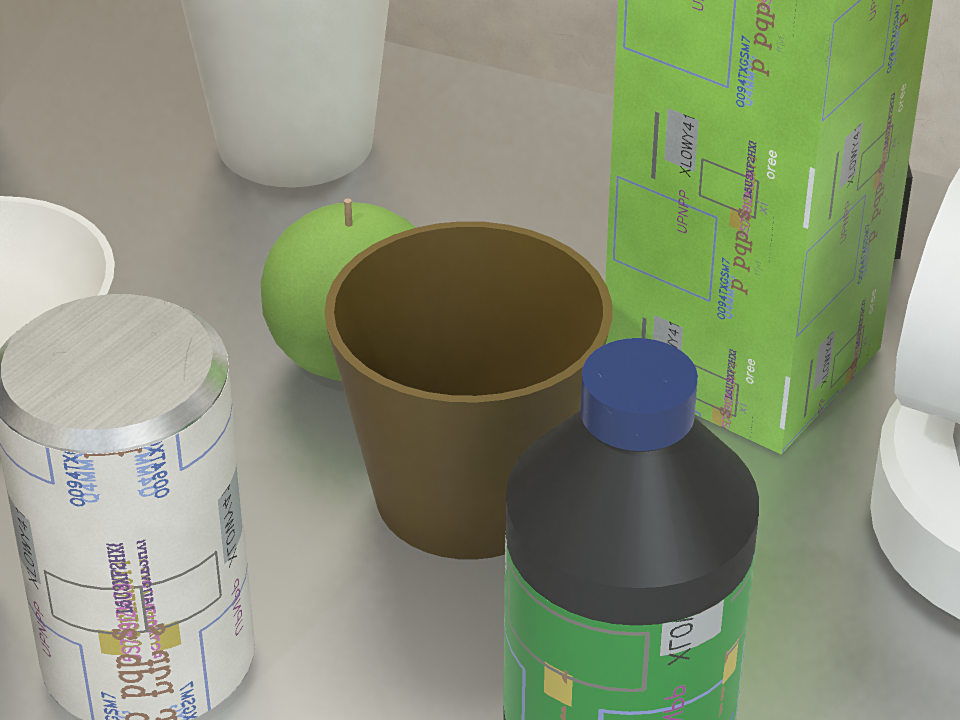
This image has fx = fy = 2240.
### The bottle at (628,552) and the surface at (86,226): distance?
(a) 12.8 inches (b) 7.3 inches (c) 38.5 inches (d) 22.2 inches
(a)

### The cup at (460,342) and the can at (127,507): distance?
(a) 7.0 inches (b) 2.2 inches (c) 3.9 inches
(a)

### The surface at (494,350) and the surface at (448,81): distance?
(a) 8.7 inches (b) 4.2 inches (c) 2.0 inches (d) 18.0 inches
(a)

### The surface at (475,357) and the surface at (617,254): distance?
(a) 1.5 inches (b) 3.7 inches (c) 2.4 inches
(c)

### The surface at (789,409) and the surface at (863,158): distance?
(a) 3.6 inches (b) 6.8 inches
(a)

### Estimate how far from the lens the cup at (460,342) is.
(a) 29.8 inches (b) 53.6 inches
(a)

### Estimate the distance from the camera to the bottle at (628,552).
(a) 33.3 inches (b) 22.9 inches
(b)

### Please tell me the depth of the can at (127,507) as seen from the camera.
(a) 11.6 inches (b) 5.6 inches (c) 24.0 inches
(c)

